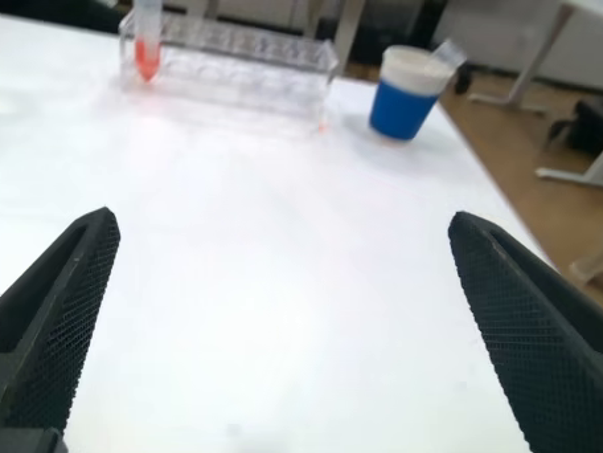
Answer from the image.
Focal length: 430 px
How long is the blue cup seen at (415, 73), measured along its longest visible side? Measure in inches. Leave out the unit. -> 4
